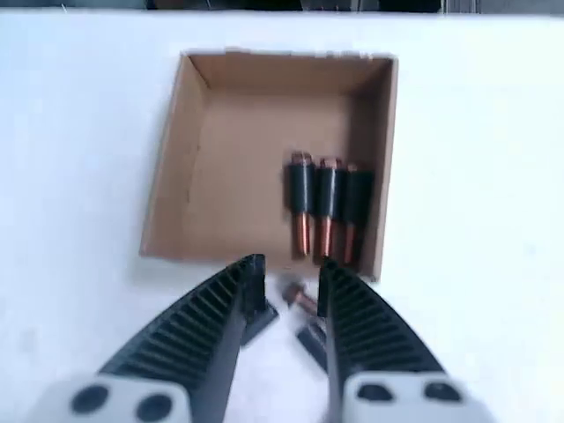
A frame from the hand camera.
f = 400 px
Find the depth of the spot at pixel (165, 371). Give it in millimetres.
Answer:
Maybe 84 mm.
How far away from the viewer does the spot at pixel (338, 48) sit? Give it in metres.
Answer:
About 0.324 m.
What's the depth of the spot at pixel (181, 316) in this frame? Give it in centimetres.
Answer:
Estimated at 10.2 cm.
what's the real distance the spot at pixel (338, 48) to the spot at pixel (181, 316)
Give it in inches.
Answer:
~11.1 in
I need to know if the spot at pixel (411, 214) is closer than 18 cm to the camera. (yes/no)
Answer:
no
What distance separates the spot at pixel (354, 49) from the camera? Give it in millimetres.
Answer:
322 mm, roughly.
